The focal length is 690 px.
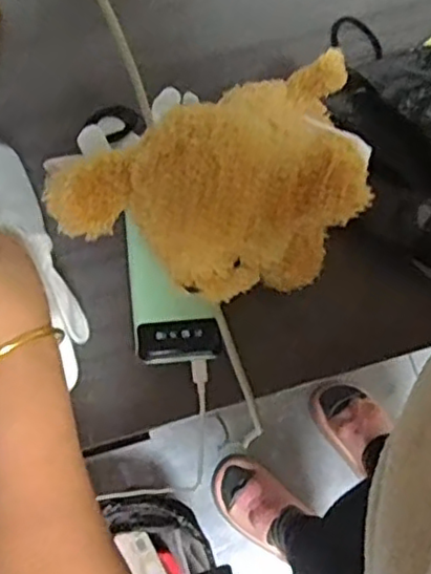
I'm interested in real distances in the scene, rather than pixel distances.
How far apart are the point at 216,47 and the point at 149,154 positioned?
0.291 metres

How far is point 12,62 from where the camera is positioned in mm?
624

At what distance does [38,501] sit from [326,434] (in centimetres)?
106.9

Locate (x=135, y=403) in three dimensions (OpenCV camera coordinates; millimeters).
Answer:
(-64, 93, 540)

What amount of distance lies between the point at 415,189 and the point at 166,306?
21.6cm

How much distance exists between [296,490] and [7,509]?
1.058m

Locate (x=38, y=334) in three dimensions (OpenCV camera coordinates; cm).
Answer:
(-9.6, 2.6, 36.5)

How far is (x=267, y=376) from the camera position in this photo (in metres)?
0.559

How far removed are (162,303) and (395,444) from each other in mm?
237

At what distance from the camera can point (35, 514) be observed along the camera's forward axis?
0.999 ft

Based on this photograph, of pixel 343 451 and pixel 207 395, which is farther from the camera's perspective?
pixel 343 451

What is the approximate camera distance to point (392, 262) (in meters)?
0.560

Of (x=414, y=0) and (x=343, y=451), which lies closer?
(x=414, y=0)

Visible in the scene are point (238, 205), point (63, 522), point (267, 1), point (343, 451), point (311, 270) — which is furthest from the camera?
point (343, 451)

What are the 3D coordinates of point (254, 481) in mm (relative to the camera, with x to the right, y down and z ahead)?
(72, 359, 1256)

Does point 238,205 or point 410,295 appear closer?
point 238,205

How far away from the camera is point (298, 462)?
1.311 m

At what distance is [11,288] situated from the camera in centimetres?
36.8

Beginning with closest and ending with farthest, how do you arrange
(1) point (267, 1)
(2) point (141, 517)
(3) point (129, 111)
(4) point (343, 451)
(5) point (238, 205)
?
(5) point (238, 205) < (3) point (129, 111) < (1) point (267, 1) < (2) point (141, 517) < (4) point (343, 451)

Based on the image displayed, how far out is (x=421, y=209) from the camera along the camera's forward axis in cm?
54.1

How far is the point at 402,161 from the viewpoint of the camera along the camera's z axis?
0.564 m

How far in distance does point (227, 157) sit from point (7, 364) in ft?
0.535

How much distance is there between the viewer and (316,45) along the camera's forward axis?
65.2 cm
